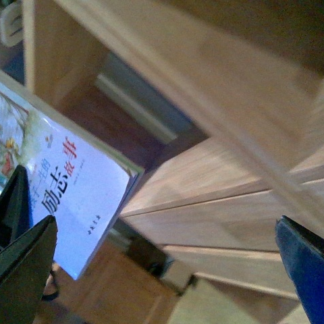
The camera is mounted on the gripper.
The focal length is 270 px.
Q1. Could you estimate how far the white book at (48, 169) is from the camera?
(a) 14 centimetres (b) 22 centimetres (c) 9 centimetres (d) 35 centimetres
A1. b

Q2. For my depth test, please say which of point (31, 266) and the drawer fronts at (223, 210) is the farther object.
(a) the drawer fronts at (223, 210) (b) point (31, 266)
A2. a

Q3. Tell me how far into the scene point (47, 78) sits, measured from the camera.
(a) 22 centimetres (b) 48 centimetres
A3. b

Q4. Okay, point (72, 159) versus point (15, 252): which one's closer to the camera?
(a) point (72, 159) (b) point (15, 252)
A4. b

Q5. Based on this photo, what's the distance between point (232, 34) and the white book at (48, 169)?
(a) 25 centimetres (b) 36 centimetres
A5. a

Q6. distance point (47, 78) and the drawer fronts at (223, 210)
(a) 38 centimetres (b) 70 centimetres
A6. a

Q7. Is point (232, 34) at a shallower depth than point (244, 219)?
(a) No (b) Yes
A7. b

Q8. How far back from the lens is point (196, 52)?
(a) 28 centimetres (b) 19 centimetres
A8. a

